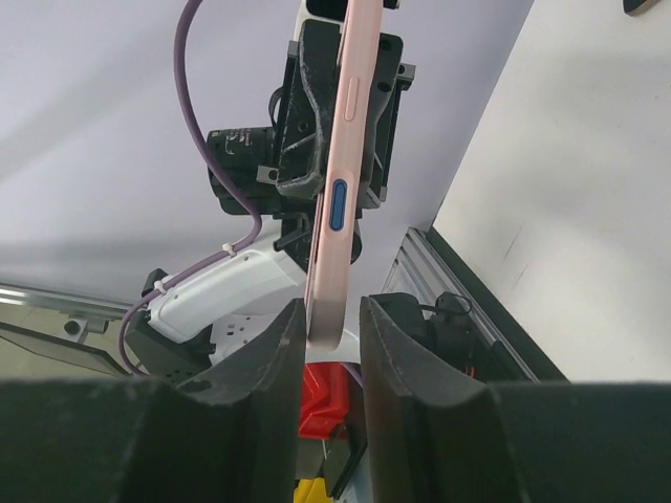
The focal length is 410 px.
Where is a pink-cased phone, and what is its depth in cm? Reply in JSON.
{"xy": [327, 285], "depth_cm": 13.1}
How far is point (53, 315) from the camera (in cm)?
75.0
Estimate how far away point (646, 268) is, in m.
0.345
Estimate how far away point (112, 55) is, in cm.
58.9
